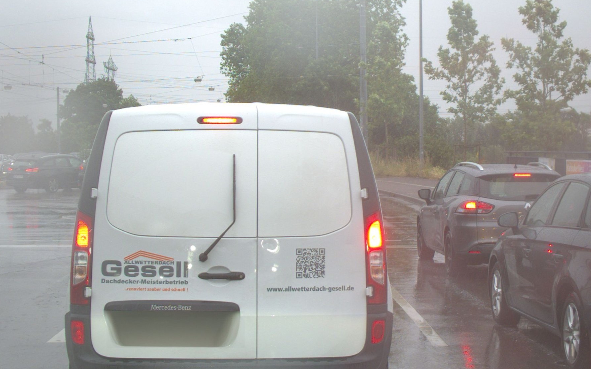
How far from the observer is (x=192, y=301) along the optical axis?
5719 mm

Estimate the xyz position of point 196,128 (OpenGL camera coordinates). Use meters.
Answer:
(-0.51, 0.29, -5.81)

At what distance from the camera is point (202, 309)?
5.75m

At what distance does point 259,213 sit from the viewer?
5792 millimetres

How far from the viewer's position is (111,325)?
5.77 m

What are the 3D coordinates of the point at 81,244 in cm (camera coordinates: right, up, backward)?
(-108, -30, -578)

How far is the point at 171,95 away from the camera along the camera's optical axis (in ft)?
19.0

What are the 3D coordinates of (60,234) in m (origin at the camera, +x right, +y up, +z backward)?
(-1.19, -0.25, -5.79)

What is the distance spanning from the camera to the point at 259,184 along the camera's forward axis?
579cm

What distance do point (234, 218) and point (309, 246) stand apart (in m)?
0.40

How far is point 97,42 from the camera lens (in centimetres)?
581

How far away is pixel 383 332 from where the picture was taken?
5.82 m

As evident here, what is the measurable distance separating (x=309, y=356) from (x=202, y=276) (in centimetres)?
67

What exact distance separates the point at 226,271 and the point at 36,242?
0.98m

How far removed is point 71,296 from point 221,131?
1.21 metres

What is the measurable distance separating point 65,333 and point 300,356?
1.20 metres

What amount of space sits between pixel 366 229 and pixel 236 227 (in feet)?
2.19

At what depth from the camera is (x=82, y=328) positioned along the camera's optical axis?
5.78 meters
